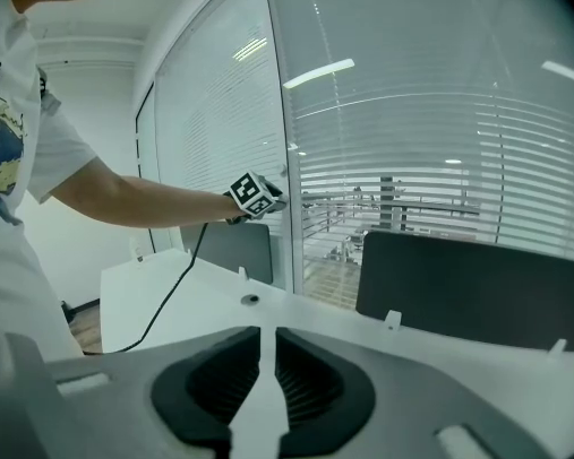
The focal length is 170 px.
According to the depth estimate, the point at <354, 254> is 45.0 cm from the camera.
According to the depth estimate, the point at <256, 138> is 55.8 cm from the camera.
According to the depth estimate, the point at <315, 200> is 49.5 cm from the camera.
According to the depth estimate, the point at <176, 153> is 92.3 cm from the camera.
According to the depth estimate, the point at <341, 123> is 40.8 cm from the camera.
